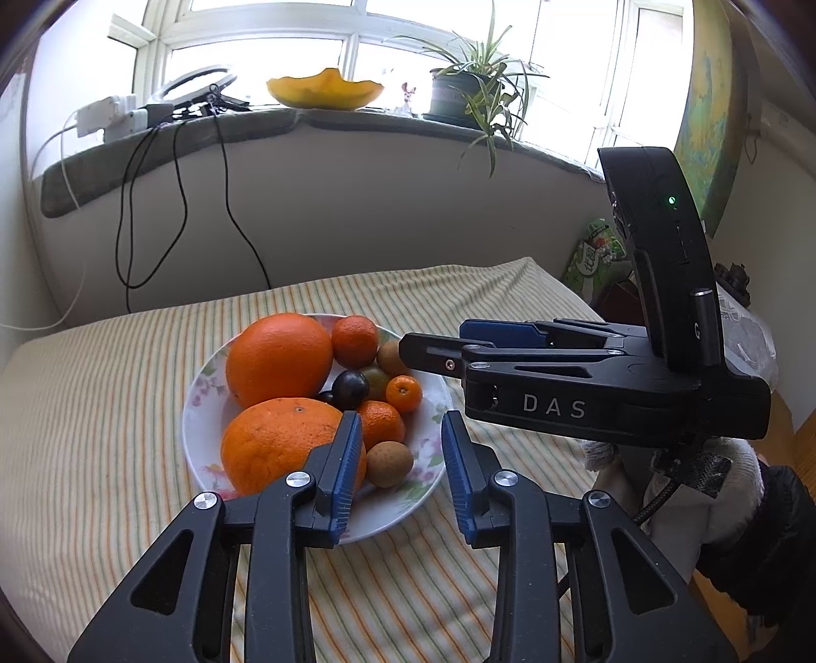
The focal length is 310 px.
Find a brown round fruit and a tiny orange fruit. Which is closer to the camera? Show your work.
Brown round fruit: at (389, 360), depth ≈ 21.8 cm
Tiny orange fruit: at (403, 392), depth ≈ 19.5 cm
Depths: 19.5 < 21.8
Answer: tiny orange fruit
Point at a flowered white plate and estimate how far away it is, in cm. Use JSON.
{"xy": [210, 406], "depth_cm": 18.0}
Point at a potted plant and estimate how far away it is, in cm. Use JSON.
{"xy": [480, 93], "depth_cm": 35.6}
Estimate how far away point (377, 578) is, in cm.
13.6
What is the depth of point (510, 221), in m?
0.592
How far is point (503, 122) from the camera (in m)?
0.354
